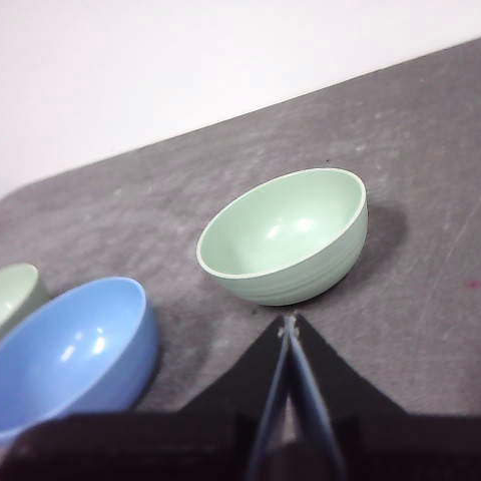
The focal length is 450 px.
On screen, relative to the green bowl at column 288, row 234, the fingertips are lower.
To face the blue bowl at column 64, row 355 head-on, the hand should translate 18.1 cm to the left and 14.7 cm down.
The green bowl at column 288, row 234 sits 26.8 cm from the gripper's fingertips.
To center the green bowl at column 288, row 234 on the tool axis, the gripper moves 0.1 cm to the left and 6.9 cm down.
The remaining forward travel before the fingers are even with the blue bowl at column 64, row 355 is 19.2 cm.
